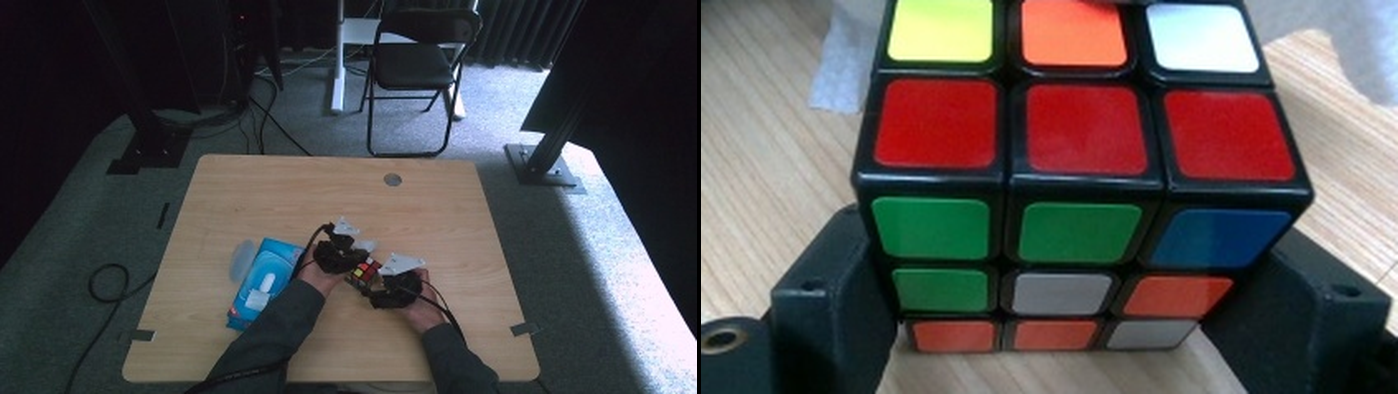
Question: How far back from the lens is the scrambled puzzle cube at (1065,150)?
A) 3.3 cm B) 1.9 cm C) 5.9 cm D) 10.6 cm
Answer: C) 5.9 cm

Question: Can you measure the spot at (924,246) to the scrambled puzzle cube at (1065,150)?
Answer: 2.1 cm

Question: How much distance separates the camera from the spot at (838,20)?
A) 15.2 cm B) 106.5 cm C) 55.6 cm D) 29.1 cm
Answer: A) 15.2 cm

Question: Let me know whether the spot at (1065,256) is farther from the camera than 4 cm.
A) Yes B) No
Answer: A) Yes

